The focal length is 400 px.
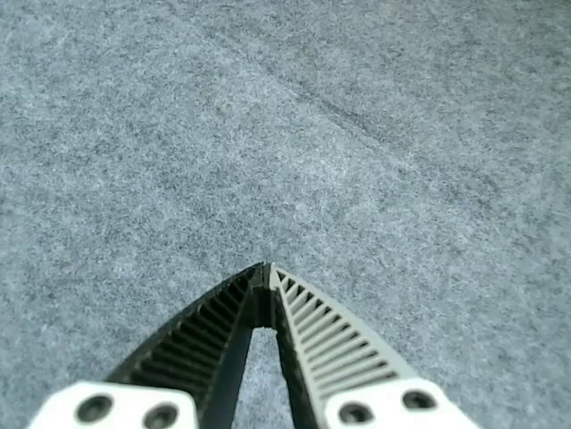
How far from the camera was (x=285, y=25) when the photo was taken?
0.640 feet

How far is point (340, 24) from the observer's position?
199 millimetres

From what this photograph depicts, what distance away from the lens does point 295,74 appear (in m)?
0.187

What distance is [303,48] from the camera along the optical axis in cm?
19.2

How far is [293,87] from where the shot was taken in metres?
0.183
